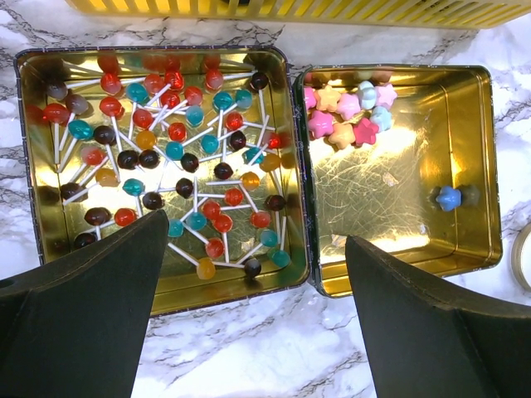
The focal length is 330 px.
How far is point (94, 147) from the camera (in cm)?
23.8
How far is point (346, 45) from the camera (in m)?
0.293
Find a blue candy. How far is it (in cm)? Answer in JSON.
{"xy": [449, 199], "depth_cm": 30.4}
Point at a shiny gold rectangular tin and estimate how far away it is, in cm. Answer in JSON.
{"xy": [373, 192], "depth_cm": 30.0}
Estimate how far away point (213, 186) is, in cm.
26.6
